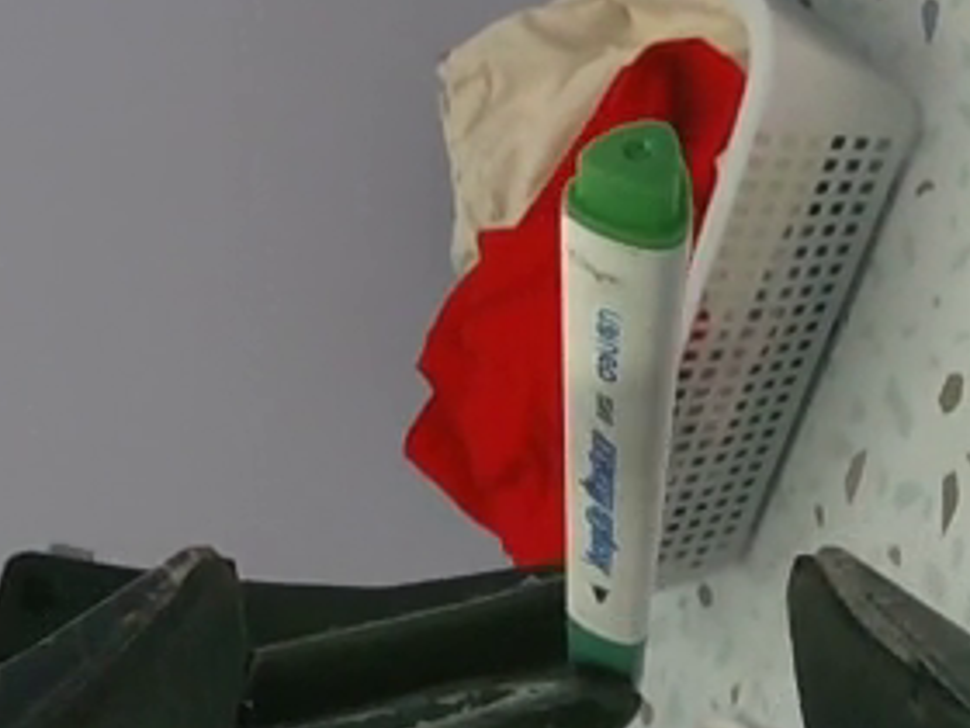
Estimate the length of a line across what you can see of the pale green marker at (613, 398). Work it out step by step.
Physical size ≈ 1.2 cm
Edges: (566, 398), (670, 398)
Apparent size = 670 - 566 = 104 px
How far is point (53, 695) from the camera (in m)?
0.095
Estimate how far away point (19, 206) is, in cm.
80.0
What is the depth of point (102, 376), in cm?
82.4
